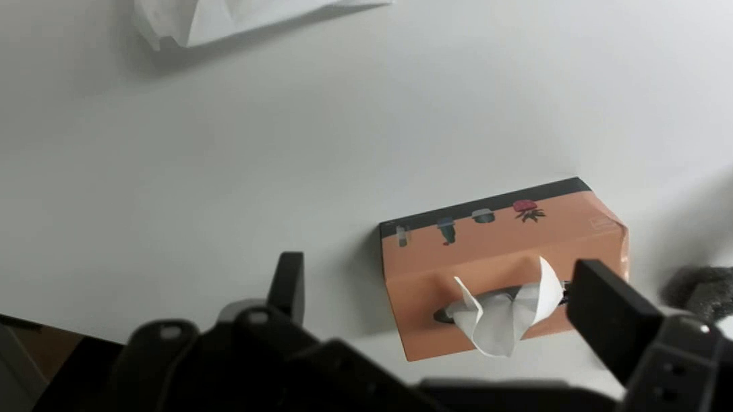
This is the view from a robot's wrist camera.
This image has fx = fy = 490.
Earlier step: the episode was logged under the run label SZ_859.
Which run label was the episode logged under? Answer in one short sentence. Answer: The episode was logged under the run label SZ_859.
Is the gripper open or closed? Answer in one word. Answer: Open
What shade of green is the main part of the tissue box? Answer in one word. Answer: Orange
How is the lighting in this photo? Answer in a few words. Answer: Somewhat dim, with soft shadows
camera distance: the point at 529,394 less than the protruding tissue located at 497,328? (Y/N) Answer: Y
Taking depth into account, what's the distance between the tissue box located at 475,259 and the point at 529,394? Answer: Approximately 40.5 centimetres.
